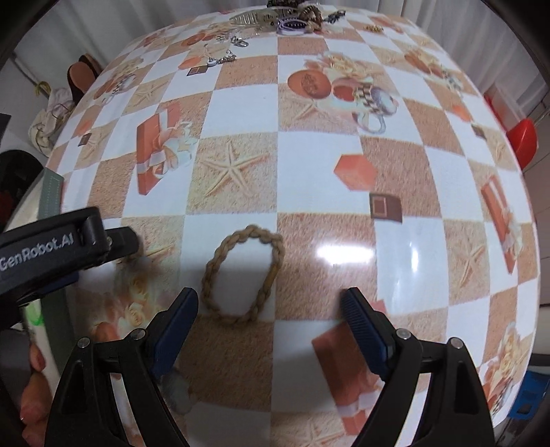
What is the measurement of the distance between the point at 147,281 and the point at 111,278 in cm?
4.1

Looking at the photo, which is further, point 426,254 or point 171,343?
point 426,254

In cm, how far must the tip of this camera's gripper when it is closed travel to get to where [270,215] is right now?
4.8

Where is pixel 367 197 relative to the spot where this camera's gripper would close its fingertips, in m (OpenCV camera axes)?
(0.064, -0.061, 0.000)

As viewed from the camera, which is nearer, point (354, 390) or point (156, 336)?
point (156, 336)

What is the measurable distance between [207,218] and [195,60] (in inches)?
9.02

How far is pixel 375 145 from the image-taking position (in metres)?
0.138

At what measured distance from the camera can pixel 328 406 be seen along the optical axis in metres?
0.099

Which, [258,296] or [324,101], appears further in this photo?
[324,101]

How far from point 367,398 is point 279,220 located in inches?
5.33

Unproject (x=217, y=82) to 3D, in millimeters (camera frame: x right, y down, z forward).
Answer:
(-53, -155, 171)

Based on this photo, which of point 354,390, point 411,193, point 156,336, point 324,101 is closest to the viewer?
point 156,336

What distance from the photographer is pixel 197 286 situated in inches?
4.95

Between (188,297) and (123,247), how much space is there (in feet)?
0.177

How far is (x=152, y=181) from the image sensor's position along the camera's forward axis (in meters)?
0.148

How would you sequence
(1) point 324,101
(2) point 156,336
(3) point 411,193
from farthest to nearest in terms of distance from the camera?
(1) point 324,101
(3) point 411,193
(2) point 156,336

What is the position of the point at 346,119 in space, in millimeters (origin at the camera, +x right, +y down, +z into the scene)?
(63, -93, 146)

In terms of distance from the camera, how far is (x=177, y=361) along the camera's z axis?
0.114 m

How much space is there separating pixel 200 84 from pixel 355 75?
0.537 ft

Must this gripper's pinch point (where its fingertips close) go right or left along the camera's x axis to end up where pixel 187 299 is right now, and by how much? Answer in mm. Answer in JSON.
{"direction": "left", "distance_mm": 44}

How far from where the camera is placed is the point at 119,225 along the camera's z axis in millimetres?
143

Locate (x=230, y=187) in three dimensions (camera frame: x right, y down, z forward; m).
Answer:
(-0.026, -0.031, 0.139)

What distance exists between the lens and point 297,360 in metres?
0.110

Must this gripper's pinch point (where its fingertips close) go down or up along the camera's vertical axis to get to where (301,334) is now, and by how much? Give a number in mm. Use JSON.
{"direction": "down", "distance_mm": 22}

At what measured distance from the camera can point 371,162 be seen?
0.135 metres

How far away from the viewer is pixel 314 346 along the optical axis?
0.365ft

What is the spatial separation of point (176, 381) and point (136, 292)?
7.0cm
